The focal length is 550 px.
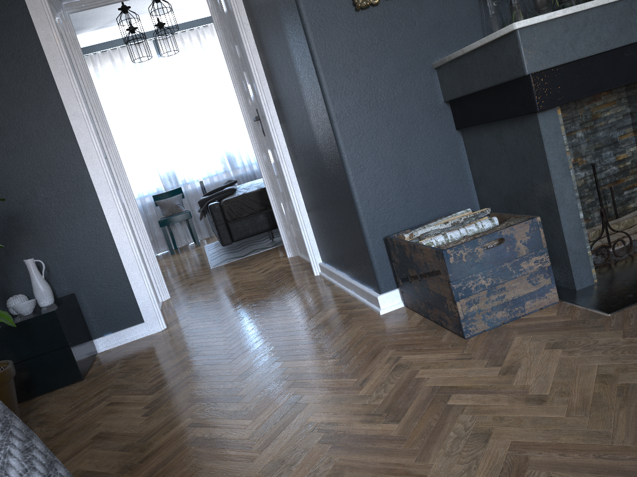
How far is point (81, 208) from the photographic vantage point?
10.4 ft

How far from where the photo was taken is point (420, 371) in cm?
177

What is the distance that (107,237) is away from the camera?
3.22m

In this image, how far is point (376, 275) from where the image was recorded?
2422 millimetres

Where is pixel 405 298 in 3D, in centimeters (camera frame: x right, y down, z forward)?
(38, 22, 237)

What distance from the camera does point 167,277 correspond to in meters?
5.32

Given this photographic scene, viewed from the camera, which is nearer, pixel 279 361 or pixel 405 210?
pixel 279 361

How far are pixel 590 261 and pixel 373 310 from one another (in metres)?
0.92

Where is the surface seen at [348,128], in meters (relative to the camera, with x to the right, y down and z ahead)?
(0.13, -0.50, 2.32)

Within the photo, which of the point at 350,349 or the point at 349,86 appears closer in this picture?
the point at 350,349

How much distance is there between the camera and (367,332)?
2249mm

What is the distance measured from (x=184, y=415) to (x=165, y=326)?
144 centimetres

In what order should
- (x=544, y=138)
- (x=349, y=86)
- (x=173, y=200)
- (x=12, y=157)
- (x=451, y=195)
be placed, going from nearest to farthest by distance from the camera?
(x=544, y=138), (x=349, y=86), (x=451, y=195), (x=12, y=157), (x=173, y=200)

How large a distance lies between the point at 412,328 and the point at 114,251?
1930 mm

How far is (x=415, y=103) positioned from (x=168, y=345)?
177cm

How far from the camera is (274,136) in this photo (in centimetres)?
337

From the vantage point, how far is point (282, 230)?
14.4 feet

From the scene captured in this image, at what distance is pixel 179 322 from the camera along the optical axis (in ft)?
11.1

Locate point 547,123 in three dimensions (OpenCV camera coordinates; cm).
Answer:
(79, -43, 192)

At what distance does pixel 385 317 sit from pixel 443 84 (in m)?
1.03

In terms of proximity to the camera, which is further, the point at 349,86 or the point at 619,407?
the point at 349,86

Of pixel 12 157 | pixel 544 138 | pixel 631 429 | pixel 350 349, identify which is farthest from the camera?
pixel 12 157

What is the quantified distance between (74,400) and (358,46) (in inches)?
79.0
